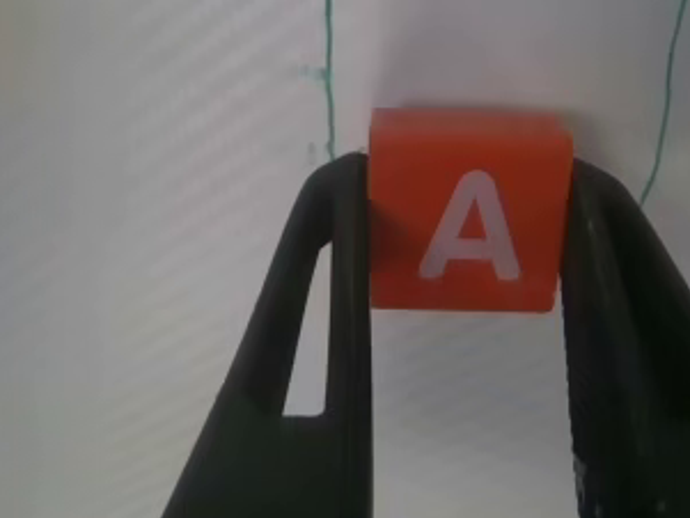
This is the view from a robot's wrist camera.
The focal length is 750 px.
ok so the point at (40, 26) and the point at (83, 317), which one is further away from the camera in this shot The point at (83, 317).
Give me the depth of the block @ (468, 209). About 113 millimeters.
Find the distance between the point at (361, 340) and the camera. About 92 millimeters.
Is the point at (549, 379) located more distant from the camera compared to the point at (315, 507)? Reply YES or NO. YES.
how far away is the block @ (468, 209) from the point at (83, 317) About 89 millimeters.
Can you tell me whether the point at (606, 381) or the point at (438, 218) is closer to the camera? The point at (606, 381).
